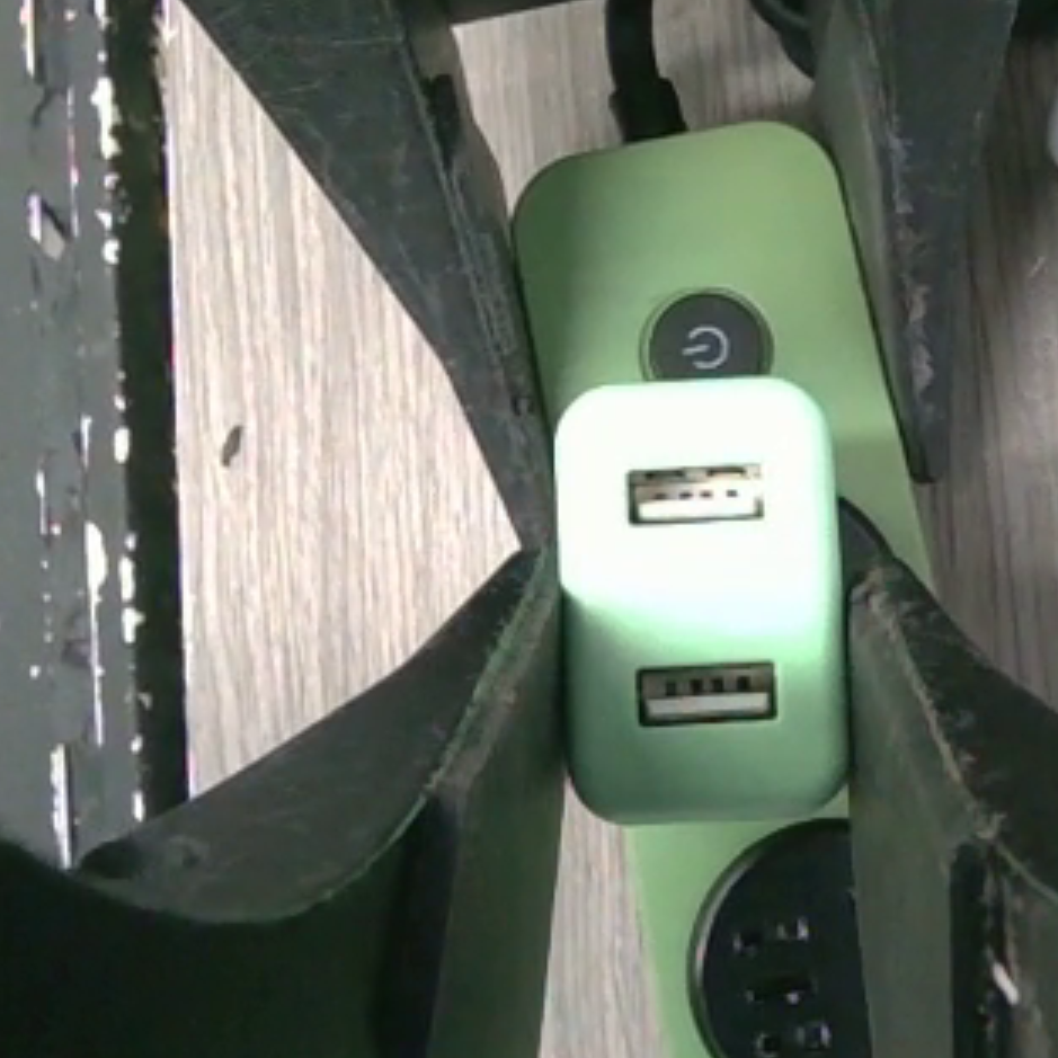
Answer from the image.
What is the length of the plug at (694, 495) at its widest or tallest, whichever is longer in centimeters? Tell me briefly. Estimated 3.9cm.
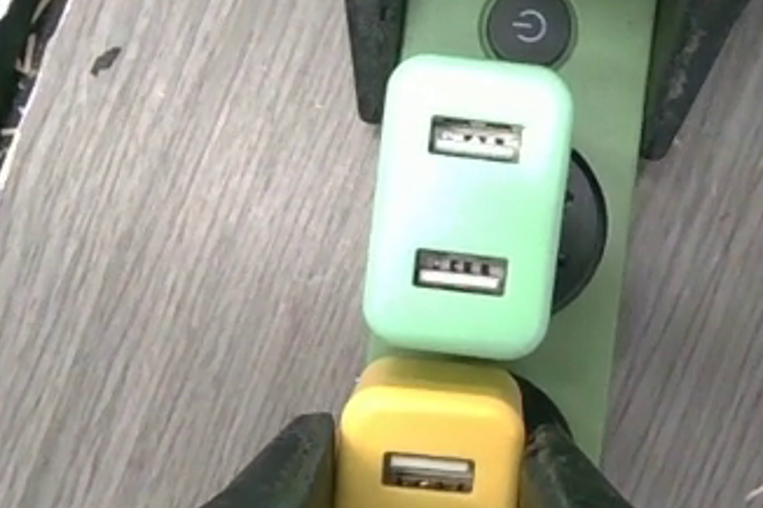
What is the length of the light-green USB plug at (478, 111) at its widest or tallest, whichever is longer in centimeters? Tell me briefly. Estimated 3.9cm.
